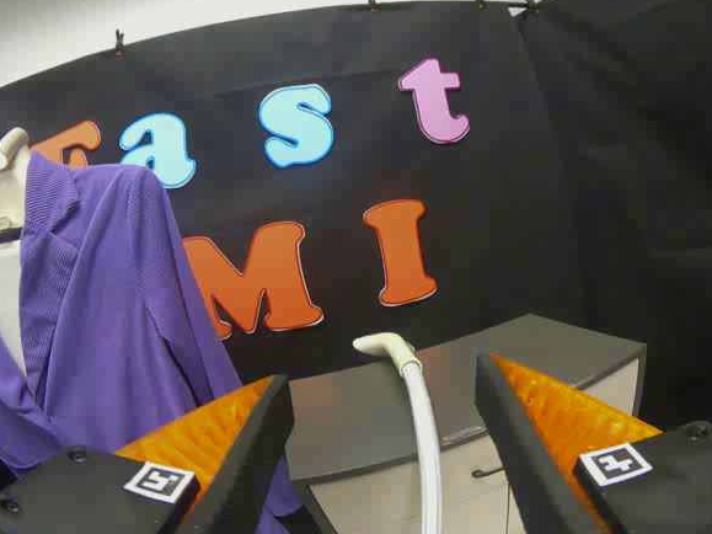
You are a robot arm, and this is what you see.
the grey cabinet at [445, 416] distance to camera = 51.5 cm
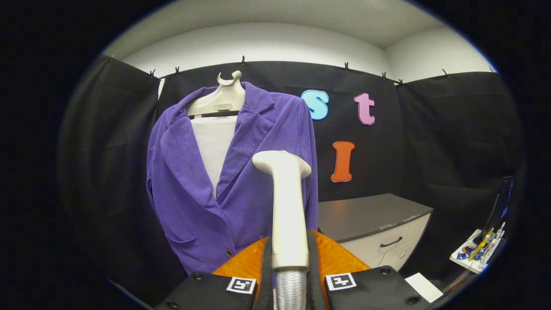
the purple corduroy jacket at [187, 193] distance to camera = 34.4 cm
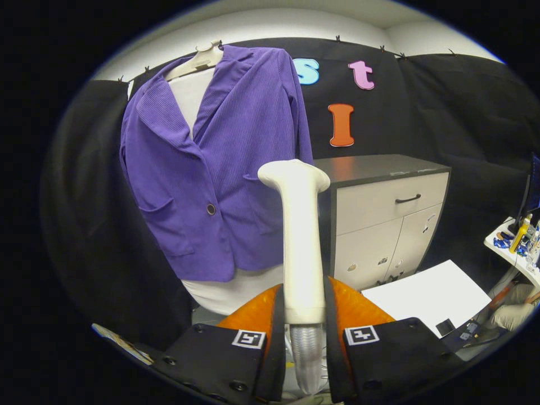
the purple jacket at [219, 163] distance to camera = 36.3 cm
